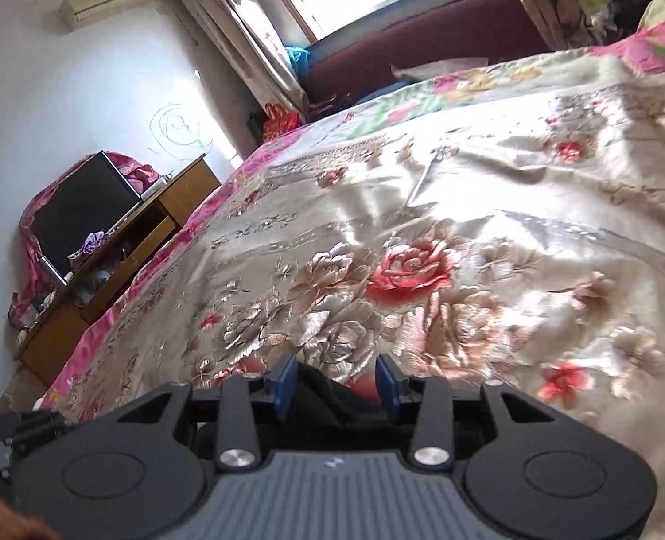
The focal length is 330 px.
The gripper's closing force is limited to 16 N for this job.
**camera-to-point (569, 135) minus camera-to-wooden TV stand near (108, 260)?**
-36.0in

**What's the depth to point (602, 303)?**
6.6in

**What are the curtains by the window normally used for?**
Blocking light and giving privacy

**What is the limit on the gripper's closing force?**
The gripper's closing force is limited to 16 N.

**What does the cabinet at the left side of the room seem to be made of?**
Wood

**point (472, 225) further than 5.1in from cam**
yep

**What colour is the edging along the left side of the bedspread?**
Pink

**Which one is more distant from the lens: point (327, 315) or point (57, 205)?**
point (57, 205)

